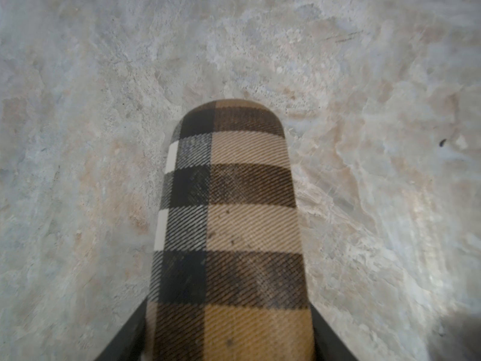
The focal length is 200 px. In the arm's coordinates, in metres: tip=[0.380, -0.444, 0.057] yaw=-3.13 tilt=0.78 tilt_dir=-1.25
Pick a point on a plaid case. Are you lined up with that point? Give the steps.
Plaid case: at (228, 306)
Where the gripper would land if lowered straight down: (227, 298)
Gap right in the image ≈ 0.009 m
Gap up in the image ≈ 0.005 m, after correcting for the viewing angle (in raw pixels, the point is below the landing spot)
Image right, in the arm's axes = (cos(yaw), sin(yaw)) = (cos(-3.13), sin(-3.13)) = (-1.000, -0.012)
Image up, in the arm's axes = (-sin(yaw), cos(yaw)) = (0.012, -1.000)
Move = gap right × image right + gap up × image up = 0.009 × (-1.000, -0.012) + 0.005 × (0.012, -1.000) = (-0.009, -0.005) m
New position = tip + move = (0.380, -0.444) + (-0.009, -0.005) = (0.371, -0.449) m
Length of the move = √((-0.009)² + (-0.005)²) = 0.010 m
Lined up (within 0.02 m)? 0.010 < 0.02, so yes
